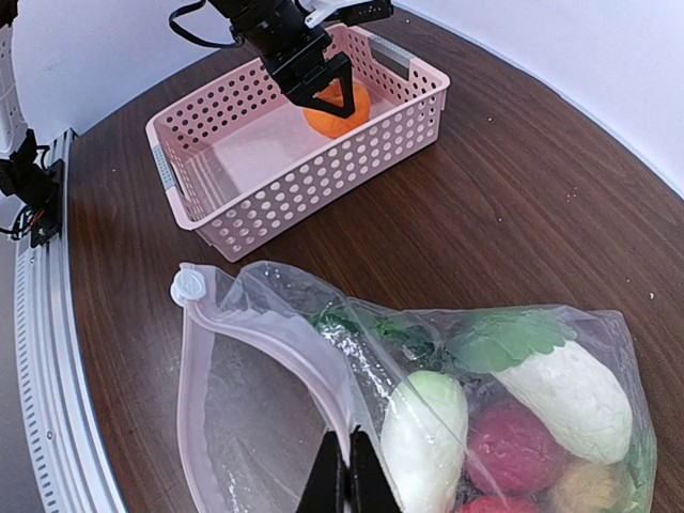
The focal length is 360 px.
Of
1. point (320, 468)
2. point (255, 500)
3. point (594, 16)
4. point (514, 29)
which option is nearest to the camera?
point (320, 468)

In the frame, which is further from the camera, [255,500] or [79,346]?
[79,346]

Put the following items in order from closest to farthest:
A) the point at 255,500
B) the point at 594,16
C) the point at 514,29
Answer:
the point at 255,500, the point at 594,16, the point at 514,29

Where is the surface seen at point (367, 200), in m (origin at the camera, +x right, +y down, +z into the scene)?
(0.020, -0.055, 0.370)

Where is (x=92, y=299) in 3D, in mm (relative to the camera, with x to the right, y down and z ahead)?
(-306, 55, 359)

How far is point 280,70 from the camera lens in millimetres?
293

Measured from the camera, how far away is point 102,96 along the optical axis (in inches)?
23.04

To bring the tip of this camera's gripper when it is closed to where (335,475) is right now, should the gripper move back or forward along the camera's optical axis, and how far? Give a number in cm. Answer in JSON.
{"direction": "back", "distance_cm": 2.3}

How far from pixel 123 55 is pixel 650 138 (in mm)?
897

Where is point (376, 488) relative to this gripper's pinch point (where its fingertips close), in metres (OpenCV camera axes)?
(0.004, -0.006, -0.029)

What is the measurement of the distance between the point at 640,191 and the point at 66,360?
706mm

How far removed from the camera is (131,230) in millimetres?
401

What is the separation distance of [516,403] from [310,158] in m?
0.253

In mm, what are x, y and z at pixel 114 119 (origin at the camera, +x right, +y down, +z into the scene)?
(-439, -255, 555)

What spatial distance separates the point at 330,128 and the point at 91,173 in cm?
41.0

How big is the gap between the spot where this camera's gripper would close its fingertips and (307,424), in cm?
19.6

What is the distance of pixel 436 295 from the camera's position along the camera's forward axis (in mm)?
309

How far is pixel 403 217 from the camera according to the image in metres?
0.354

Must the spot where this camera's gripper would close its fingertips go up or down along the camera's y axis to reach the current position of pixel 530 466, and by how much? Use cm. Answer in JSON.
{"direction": "down", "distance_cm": 9.1}

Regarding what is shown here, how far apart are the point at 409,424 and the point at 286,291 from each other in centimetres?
16.7

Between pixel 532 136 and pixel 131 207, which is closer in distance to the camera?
pixel 532 136

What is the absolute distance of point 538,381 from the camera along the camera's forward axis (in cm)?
22.2

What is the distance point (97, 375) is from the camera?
0.310m

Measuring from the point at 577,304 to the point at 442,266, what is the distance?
0.134 metres

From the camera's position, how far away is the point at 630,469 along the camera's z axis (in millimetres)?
186

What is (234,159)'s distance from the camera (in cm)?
42.7
